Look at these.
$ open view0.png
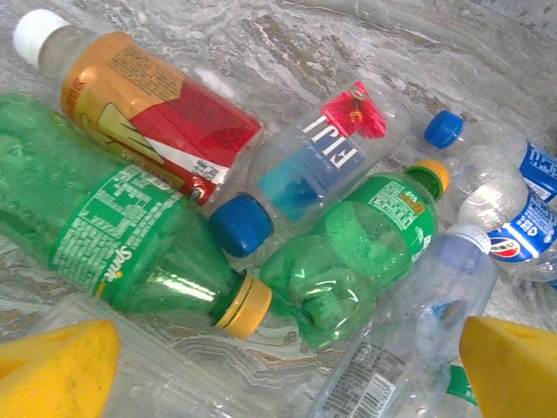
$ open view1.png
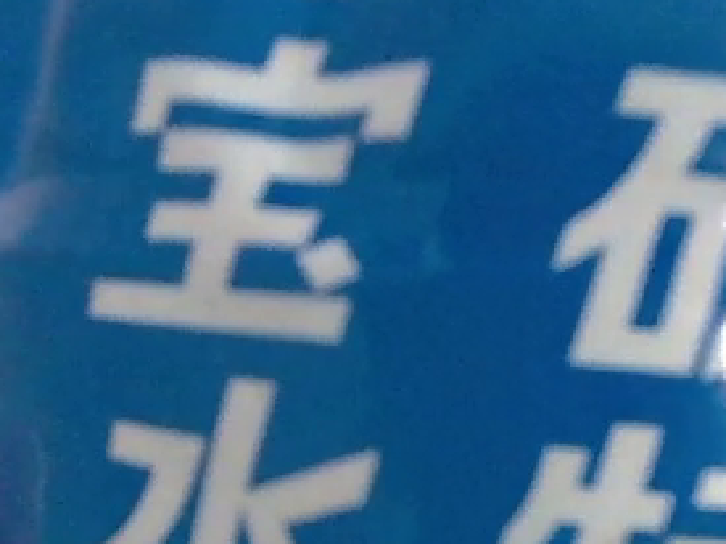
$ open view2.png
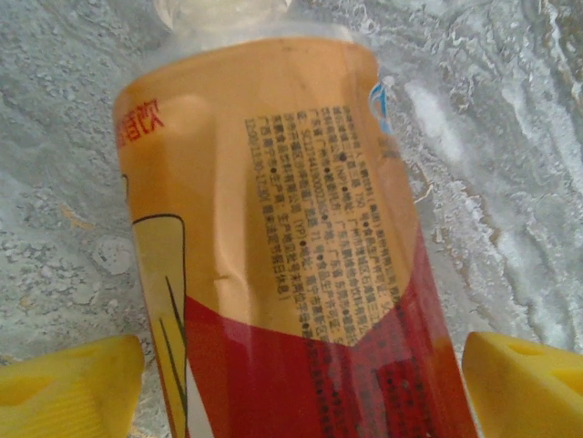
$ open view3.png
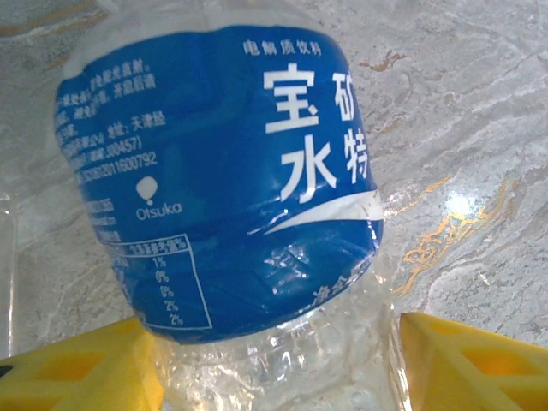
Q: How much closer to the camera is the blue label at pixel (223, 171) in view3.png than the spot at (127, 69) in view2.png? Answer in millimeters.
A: 49
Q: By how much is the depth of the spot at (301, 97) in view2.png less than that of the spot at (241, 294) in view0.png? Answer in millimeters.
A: 106
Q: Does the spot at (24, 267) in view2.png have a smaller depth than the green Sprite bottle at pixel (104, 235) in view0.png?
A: yes
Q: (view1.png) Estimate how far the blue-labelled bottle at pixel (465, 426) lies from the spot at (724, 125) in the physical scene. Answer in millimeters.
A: 18
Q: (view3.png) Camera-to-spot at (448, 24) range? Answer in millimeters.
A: 112
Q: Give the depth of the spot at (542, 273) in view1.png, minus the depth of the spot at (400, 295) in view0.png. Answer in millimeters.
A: -156
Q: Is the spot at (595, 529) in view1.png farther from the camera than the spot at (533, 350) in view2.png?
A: no
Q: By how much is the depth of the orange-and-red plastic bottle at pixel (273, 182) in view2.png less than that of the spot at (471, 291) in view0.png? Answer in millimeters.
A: 155
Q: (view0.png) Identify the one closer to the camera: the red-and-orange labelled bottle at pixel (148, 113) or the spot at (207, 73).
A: red-and-orange labelled bottle at pixel (148, 113)
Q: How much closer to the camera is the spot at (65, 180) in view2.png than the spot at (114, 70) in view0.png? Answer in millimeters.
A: 67
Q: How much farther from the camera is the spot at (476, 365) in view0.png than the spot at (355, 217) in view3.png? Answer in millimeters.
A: 23
